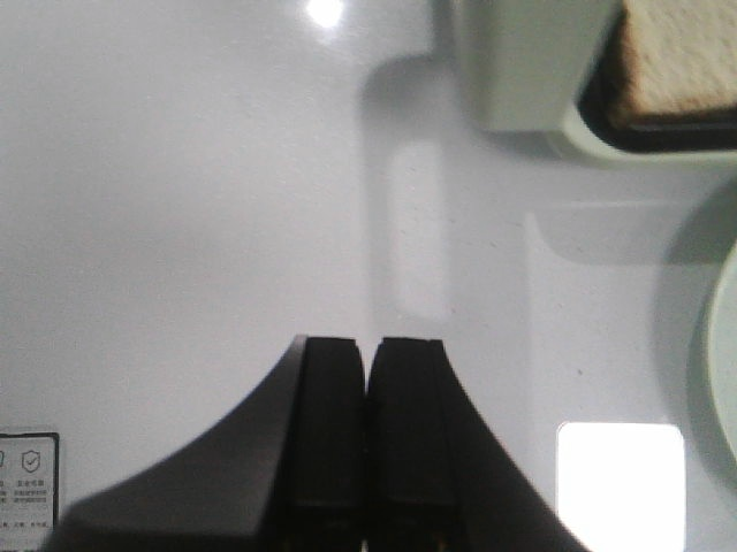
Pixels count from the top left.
<question>Tell me how far it is between the point at (45, 521) and the point at (507, 209).
(a) 132 millimetres
(b) 282 millimetres
(c) 29 millimetres
(d) 62 millimetres</question>
<answer>b</answer>
<question>Estimate the true distance between the point at (388, 48) and the point at (63, 483).
(a) 280 millimetres
(b) 522 millimetres</question>
<answer>a</answer>
<question>The point at (147, 114) to the point at (308, 395), how far?
(a) 757 millimetres
(b) 440 millimetres
(c) 256 millimetres
(d) 149 millimetres</question>
<answer>c</answer>
<question>Depth reading at the point at (45, 521)?
(a) 283 millimetres
(b) 188 millimetres</question>
<answer>a</answer>
<question>What depth would a depth sensor at the camera report for the point at (507, 209)?
(a) 298 millimetres
(b) 454 millimetres
(c) 694 millimetres</question>
<answer>a</answer>
